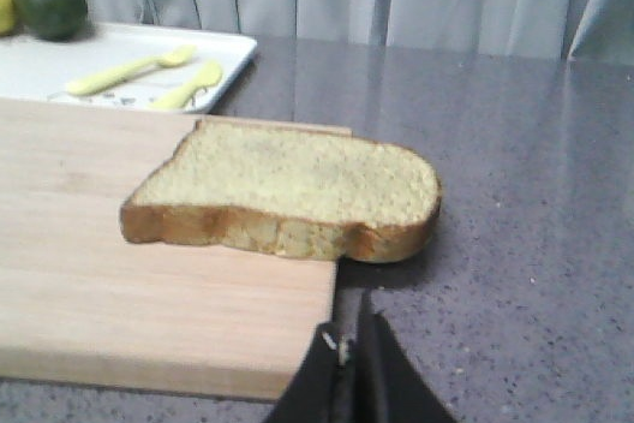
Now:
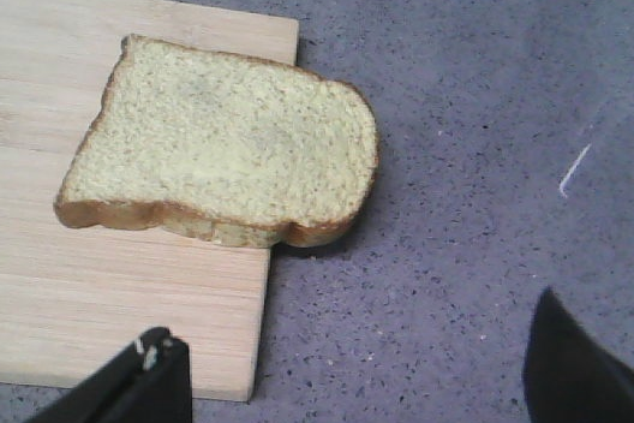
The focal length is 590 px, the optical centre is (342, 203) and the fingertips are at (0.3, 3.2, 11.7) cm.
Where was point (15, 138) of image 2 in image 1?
[87, 189]
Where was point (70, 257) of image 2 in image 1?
[128, 263]
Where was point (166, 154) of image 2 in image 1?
[232, 180]
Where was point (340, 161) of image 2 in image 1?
[402, 189]
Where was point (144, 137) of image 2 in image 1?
[212, 170]
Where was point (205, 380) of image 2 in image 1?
[271, 360]
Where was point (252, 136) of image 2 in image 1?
[315, 171]
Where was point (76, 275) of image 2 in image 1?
[133, 276]
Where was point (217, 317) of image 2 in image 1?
[283, 310]
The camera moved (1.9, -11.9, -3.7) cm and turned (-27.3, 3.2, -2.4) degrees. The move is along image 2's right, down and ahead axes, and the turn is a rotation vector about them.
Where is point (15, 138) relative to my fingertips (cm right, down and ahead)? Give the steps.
Same point in image 1: (87, 189)
Lens distortion: small
Corrected for the turn = (87, 189) rotated by (27.3, -3.2, 2.4) degrees = (13, -139)
Shift in y = -139 - 138 = -277 px
Pixels from centre = -139 - 203 = -342 px
Depth = (focal length × move down - pixels from centre × move ahead) / shift = (590 × (-11.9) - (-342) × (-3.7)) / (-277) = (-7021 - 1265.4) / (-277) = -8286.4 / (-277) = 29.9 cm
Right of the camera ≈ -16.4 cm
Down from the camera ≈ -3.2 cm
Offset = (right, down, depth) - fingertips = (-16.4, -3.2, 29.9) - (0.3, 3.2, 11.7) = (-16.7, -6.4, 18.2) cm
Would the fingertips close on that exact spot? no
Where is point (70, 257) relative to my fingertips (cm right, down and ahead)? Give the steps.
Same point in image 1: (128, 263)
Lens distortion: small
Corrected for the turn = (128, 263) rotated by (27.3, -3.2, 2.4) degrees = (76, -43)
Shift in y = -43 - 257 = -300 px
Pixels from centre = -43 - 203 = -246 px
Depth = (focal length × move down - pixels from centre × move ahead) / shift = (590 × (-11.9) - (-246) × (-3.7)) / (-300) = (-7021 - 910.2) / (-300) = -7931.2 / (-300) = 26.4 cm
Right of the camera = (x - centre x) × depth / focal length = (70 - 342) × 26.4 / 590 = -12.2 cm
Down from the camera = (y - centre y) × depth / focal length = (257 - 203) × 26.4 / 590 = 2.4 cm
Offset = (right, down, depth) - fingertips = (-12.2, 2.4, 26.4) - (0.3, 3.2, 11.7) = (-12.5, -0.8, 14.7) cm
Would the fingertips close on that exact spot? no
